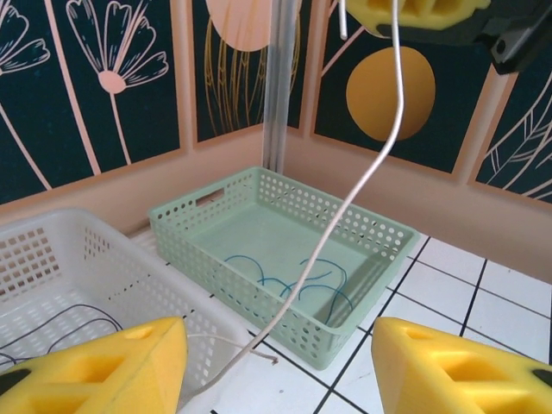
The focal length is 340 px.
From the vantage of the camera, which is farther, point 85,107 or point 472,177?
point 472,177

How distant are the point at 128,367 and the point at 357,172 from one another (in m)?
0.74

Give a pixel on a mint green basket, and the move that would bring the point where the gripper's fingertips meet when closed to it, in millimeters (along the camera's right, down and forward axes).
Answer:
(285, 185), offset (19, -78, 551)

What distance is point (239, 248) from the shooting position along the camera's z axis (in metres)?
0.57

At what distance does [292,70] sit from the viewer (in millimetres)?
768

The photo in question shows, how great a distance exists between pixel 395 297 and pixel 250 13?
586 mm

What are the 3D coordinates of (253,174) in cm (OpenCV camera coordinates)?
(-4.1, -6.7, 66.7)

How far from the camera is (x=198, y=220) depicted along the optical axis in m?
0.59

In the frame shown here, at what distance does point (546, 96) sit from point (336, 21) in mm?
385

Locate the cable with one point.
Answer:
[374,167]

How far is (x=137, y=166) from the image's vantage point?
586 millimetres

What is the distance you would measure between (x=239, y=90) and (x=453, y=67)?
0.41 m

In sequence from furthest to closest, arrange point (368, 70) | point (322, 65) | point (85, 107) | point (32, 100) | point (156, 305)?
1. point (322, 65)
2. point (368, 70)
3. point (85, 107)
4. point (32, 100)
5. point (156, 305)

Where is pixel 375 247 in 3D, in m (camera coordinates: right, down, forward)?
(0.168, 0.065, 0.565)

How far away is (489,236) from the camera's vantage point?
2.112ft

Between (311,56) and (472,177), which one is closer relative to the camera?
(472,177)

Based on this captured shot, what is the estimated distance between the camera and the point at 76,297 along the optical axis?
1.498ft

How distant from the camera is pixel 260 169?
2.189 feet

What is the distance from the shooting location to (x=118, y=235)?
41.1 centimetres
